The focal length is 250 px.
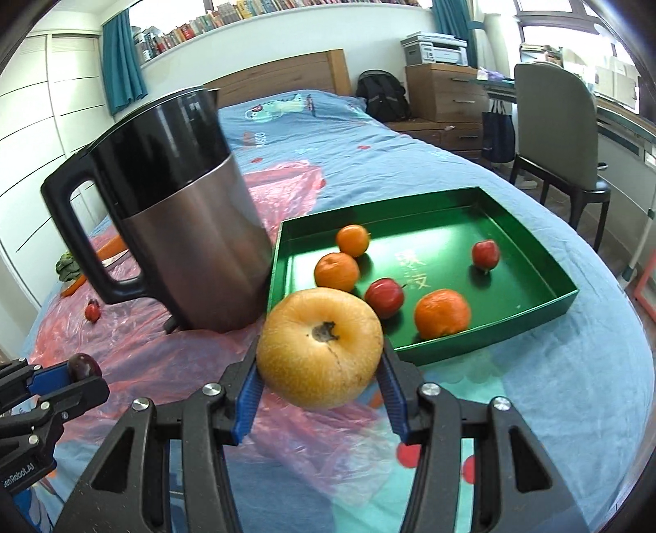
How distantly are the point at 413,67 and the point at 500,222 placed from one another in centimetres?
173.5

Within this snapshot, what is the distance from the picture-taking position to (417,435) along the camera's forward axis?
0.206 ft

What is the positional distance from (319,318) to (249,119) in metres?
1.313

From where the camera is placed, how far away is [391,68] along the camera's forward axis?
1.329 meters

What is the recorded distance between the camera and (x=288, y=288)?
28.0 centimetres

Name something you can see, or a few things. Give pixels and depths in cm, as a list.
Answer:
- yellow pear (320, 349): 8.6 cm
- oranges (442, 312): 17.0 cm

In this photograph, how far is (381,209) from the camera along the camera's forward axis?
329mm

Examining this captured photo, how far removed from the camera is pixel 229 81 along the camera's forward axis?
125.8 centimetres

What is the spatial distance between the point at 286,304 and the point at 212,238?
13.5 cm

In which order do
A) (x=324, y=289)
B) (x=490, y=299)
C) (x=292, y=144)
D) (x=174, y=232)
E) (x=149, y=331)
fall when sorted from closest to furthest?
(x=324, y=289)
(x=174, y=232)
(x=490, y=299)
(x=149, y=331)
(x=292, y=144)

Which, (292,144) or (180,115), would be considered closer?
(180,115)

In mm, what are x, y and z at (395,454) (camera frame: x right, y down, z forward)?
(49, 118, 130)

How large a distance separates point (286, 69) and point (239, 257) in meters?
1.721

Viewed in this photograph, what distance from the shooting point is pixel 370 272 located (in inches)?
10.59

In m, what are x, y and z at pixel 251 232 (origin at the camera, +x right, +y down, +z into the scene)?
(-0.067, -0.041, 0.237)

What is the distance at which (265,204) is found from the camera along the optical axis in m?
0.418

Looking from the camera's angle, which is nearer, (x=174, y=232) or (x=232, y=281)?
(x=174, y=232)

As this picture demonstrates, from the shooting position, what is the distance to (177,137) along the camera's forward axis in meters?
0.146
